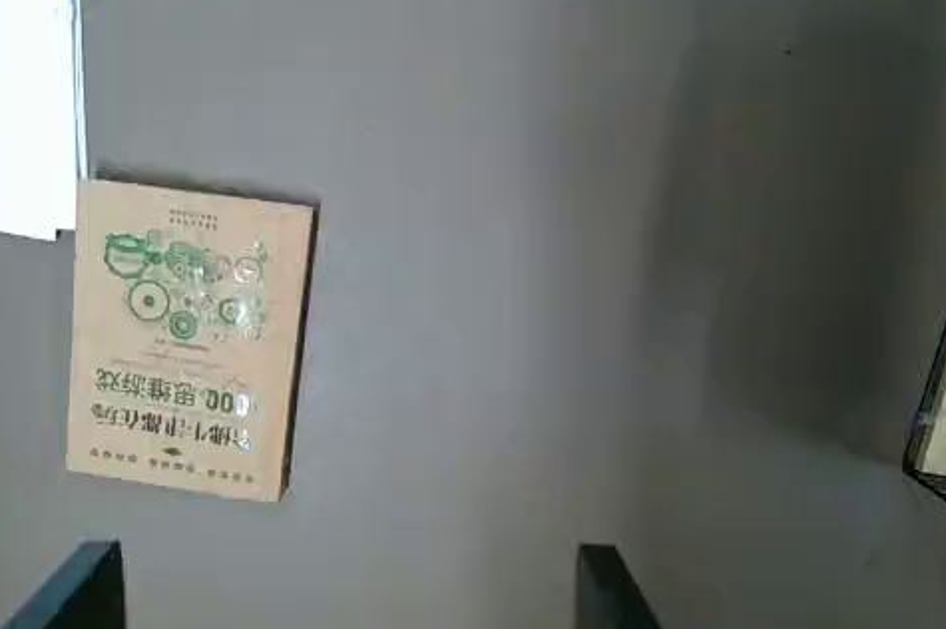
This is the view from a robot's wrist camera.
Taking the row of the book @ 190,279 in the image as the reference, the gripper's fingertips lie below it.
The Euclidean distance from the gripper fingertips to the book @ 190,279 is 44 cm.
